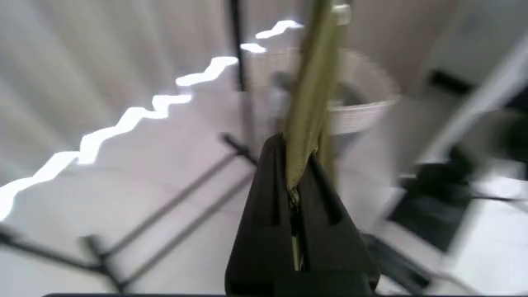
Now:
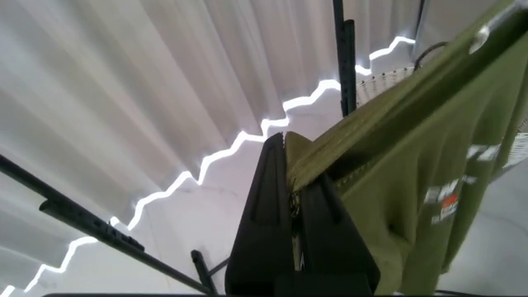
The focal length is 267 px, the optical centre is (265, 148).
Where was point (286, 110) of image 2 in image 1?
[185, 86]
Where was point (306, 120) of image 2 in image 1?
[207, 95]
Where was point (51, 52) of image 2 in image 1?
out of view
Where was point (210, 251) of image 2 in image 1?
[108, 234]
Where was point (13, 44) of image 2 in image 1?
out of view
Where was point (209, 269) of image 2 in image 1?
[106, 249]
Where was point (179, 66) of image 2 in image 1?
[50, 28]
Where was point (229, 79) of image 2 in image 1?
[118, 49]
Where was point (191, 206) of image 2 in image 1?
[81, 191]
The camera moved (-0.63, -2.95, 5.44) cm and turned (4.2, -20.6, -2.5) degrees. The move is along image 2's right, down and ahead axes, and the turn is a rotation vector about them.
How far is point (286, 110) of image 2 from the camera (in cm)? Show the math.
Match in image 1: (185, 86)
Lens distortion: small
Corrected for the turn = (185, 86) rotated by (-4.2, 20.6, 2.5) degrees = (286, 107)
Disparity in y = 107 − 110 = -3 px, too small to triangulate
Depth ≈ 156.7 cm
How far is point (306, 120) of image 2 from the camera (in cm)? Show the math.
Match in image 1: (207, 95)
Lens distortion: small
Corrected for the turn = (207, 95) rotated by (-4.2, 20.6, 2.5) degrees = (306, 115)
Disparity in y = 115 − 120 = -5 px, too small to triangulate
Depth ≈ 152.0 cm
